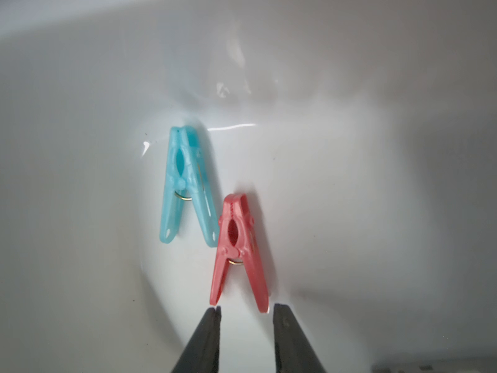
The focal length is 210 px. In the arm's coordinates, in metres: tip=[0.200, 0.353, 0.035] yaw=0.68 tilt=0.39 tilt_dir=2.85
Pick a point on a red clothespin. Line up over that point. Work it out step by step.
Red clothespin: pixel (238, 245)
Going straight down, the gripper lands at: (244, 289)
Error right in the picture ≈ -0.001 m
Error up in the picture ≈ 0.027 m
Picture right, in the arm's axes = (cos(yaw), sin(yaw)) = (cos(0.68), sin(0.68)) = (0.778, 0.629)
Picture up, in the arm's axes = (-sin(yaw), cos(yaw)) = (-0.629, 0.778)
Move = error right × picture right + error up × picture up = -0.001 × (0.778, 0.629) + 0.027 × (-0.629, 0.778) = (-0.018, 0.020) m
Goal = tip + move = (0.200, 0.353) + (-0.018, 0.020) = (0.182, 0.373) m
Distance to move = √((-0.018)² + 0.020²) = 0.027 m
Already lined up (within 0.02 m)? 0.027 ≥ 0.02, so no
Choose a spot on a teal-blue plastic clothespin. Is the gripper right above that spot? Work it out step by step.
Teal-blue plastic clothespin: pixel (186, 177)
Going straight down, the gripper lands at: (244, 289)
Error right in the picture ≈ -0.027 m
Error up in the picture ≈ 0.055 m
Picture right, in the arm's axes = (cos(yaw), sin(yaw)) = (cos(0.68), sin(0.68)) = (0.778, 0.629)
Picture up, in the arm's axes = (-sin(yaw), cos(yaw)) = (-0.629, 0.778)
Move = error right × picture right + error up × picture up = -0.027 × (0.778, 0.629) + 0.055 × (-0.629, 0.778) = (-0.056, 0.026) m
Goal = tip + move = (0.200, 0.353) + (-0.056, 0.026) = (0.144, 0.379) m
Distance to move = √((-0.056)² + 0.026²) = 0.062 m
Lined up (within 0.02 m)? 0.062 ≥ 0.02, so no
